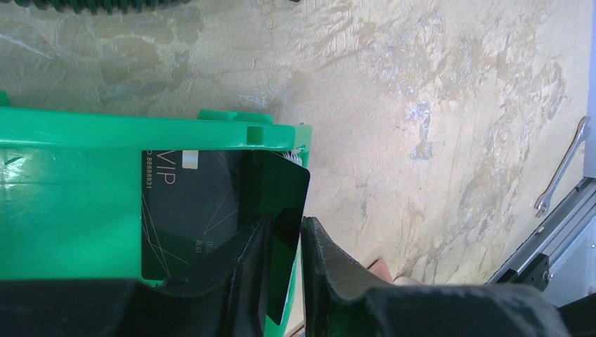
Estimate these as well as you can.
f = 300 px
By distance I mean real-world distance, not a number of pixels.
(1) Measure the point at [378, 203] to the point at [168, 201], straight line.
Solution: Approx. 17.5 cm
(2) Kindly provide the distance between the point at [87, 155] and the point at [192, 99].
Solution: Approx. 6.1 cm
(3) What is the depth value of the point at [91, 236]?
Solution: Approx. 16.1 cm
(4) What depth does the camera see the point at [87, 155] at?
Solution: Approx. 15.2 cm
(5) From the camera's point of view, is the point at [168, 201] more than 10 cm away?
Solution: Yes
